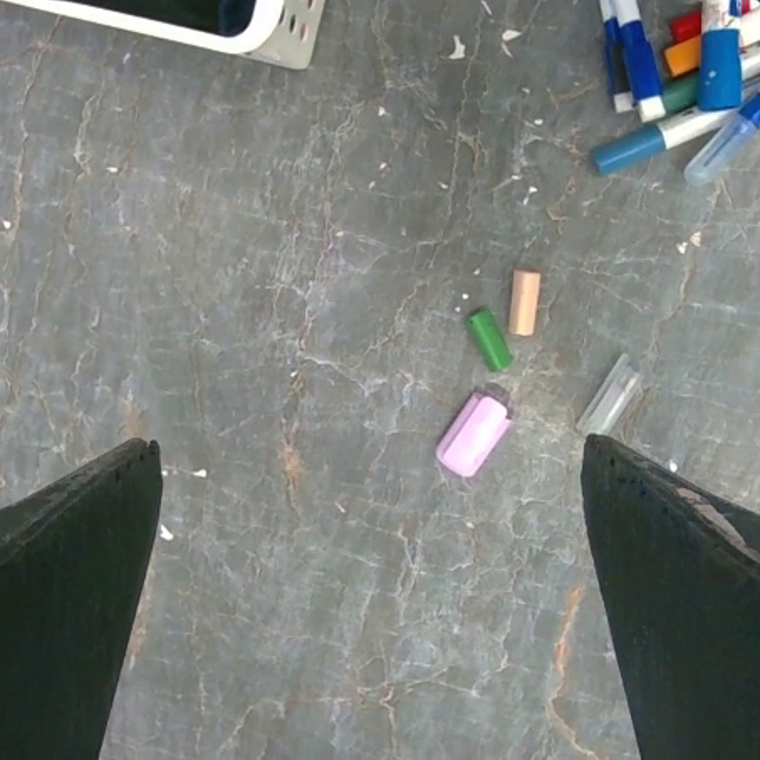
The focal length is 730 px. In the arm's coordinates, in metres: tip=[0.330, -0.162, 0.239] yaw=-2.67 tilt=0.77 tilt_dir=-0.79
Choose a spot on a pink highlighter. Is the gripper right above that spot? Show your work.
Pink highlighter: pixel (477, 432)
Going straight down, the gripper lands at: (497, 329)
Gap right in the image ≈ -0.007 m
Gap up in the image ≈ -0.049 m
Image right, in the arm's axes = (cos(yaw), sin(yaw)) = (cos(-2.67), sin(-2.67)) = (-0.891, -0.454)
Image up, in the arm's axes = (-sin(yaw), cos(yaw)) = (0.454, -0.891)
Move = gap right × image right + gap up × image up = -0.007 × (-0.891, -0.454) + (-0.049) × (0.454, -0.891) = (-0.016, 0.047) m
Target = tip + move = (0.330, -0.162) + (-0.016, 0.047) = (0.314, -0.115) m
Distance to move = √((-0.016)² + 0.047²) = 0.050 m
Lined up (within 0.02 m)? 0.050 ≥ 0.02, so no
